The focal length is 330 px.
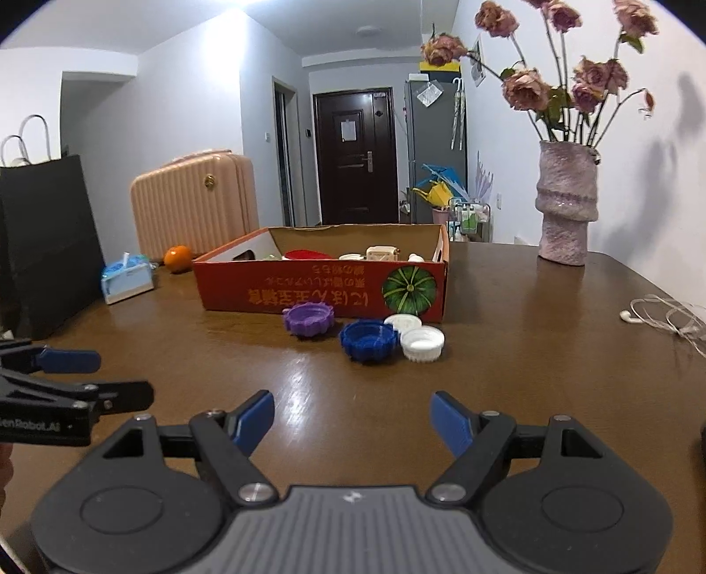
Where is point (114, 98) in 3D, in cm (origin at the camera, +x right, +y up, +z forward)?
(-272.4, 249.6, 229.8)

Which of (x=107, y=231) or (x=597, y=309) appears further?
(x=107, y=231)

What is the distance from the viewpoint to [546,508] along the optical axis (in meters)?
0.046

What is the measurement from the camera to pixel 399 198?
14.946 ft

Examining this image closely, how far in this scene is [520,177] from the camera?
133.3 centimetres

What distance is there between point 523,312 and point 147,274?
2.041 ft

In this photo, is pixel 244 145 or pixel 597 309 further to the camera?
pixel 244 145

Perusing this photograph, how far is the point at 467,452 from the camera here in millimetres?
71

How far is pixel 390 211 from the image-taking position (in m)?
4.668

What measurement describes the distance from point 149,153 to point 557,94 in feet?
11.642

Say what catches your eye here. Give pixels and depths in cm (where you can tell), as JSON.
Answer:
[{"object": "blue cap", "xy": [368, 340], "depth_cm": 31.1}, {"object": "black bag", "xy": [44, 243]}, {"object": "purple cap", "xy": [307, 319], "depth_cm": 34.3}, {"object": "orange cardboard box", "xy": [322, 291], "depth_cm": 36.9}]

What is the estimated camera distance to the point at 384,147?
4.248 metres

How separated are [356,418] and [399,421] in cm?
3.1

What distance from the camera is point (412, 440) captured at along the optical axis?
208 millimetres

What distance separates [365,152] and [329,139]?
22.63 inches

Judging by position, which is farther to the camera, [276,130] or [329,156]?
[329,156]

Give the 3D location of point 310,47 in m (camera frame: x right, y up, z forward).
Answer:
(-0.582, 3.561, 3.195)

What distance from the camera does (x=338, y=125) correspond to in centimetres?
418.5
